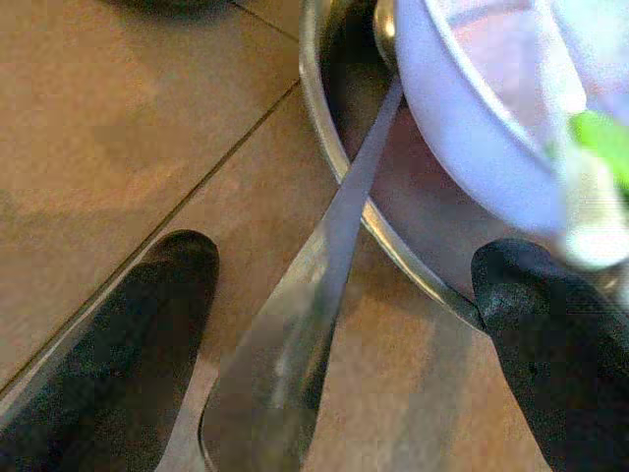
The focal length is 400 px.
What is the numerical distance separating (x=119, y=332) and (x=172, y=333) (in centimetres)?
1.1

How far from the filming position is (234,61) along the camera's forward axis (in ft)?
0.470

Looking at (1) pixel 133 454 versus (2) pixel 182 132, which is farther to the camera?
(2) pixel 182 132

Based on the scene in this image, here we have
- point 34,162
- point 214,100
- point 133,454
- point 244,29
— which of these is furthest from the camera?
point 244,29

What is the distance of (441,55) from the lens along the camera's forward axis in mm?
74

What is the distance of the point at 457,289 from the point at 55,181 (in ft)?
0.369

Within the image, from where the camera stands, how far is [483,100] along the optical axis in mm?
72

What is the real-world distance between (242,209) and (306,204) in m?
0.020

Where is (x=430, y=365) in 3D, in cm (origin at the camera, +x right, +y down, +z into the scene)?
(3.3, 3.8, 11.8)

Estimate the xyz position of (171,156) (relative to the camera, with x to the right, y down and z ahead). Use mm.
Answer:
(-44, -24, 118)

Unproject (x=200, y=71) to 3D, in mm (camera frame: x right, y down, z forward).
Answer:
(-42, -58, 137)

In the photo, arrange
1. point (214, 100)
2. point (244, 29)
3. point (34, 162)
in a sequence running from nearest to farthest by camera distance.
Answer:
1. point (34, 162)
2. point (214, 100)
3. point (244, 29)

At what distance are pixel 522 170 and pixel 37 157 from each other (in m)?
0.123

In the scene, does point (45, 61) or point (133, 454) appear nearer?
point (133, 454)

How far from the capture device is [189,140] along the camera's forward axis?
12.3 centimetres

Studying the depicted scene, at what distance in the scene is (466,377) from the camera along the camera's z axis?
119 mm

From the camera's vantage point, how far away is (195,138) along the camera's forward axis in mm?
124

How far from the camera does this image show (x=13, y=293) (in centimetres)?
9.1

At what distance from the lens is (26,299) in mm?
91

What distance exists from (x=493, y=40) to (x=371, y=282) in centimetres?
8.5

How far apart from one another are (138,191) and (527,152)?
98 millimetres

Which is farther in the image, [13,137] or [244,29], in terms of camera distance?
[244,29]

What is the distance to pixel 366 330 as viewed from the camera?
0.379 feet
